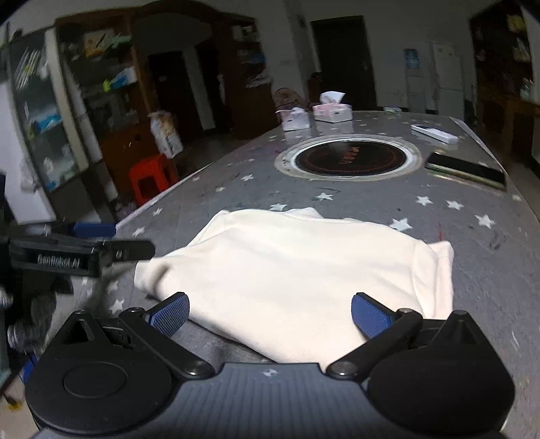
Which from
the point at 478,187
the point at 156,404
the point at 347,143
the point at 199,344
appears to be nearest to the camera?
the point at 156,404

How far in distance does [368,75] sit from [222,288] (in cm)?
498.1

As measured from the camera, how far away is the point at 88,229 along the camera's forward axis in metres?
0.233

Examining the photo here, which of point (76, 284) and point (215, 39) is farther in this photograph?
point (215, 39)

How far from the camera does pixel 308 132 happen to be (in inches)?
27.68

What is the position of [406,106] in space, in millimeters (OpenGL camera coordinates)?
(2543, 2360, -3719)

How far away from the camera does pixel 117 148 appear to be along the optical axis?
179.0 cm

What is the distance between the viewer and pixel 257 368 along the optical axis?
5.7 cm

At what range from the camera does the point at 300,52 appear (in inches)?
136.81

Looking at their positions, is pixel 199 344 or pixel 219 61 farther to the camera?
pixel 219 61

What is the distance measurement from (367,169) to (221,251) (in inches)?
12.38

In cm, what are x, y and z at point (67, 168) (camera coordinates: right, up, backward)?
(-136.2, 43.7, -123.8)

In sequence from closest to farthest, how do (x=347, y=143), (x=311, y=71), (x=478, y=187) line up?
1. (x=478, y=187)
2. (x=347, y=143)
3. (x=311, y=71)

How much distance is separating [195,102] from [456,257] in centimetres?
516.6

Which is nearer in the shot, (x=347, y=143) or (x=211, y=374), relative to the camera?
(x=211, y=374)

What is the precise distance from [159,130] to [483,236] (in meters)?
2.353

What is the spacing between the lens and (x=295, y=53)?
3.359 metres

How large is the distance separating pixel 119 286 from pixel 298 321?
0.238 m

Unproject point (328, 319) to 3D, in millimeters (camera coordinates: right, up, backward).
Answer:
(38, -56, -154)

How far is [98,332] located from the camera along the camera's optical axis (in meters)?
0.058

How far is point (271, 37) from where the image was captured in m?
3.292

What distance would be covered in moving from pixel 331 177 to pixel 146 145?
7.185 feet

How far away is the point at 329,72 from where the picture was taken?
396.6 cm
